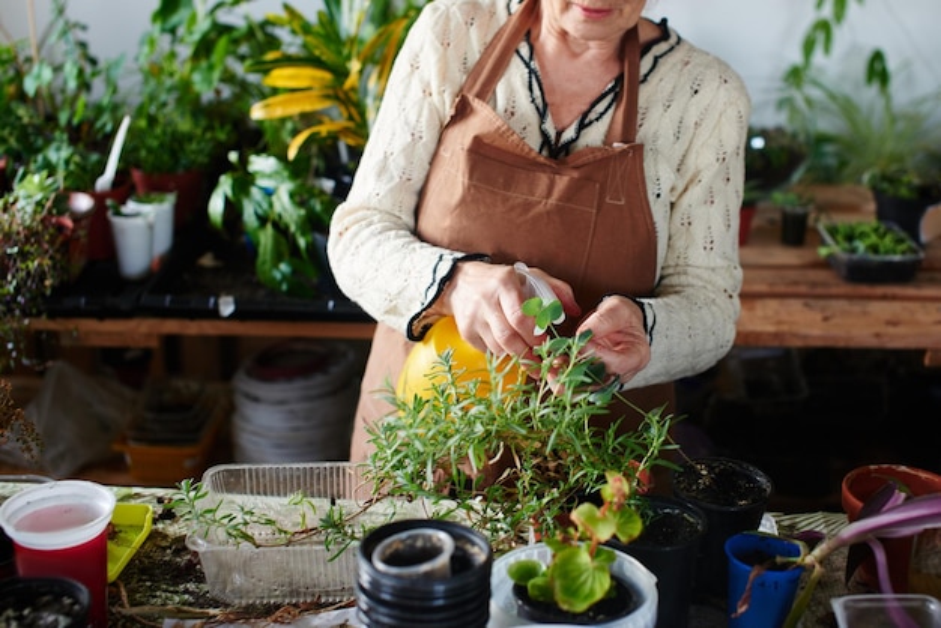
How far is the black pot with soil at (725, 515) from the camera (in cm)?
125.3
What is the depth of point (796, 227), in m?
2.811
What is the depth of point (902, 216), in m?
2.818
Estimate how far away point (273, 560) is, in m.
1.232
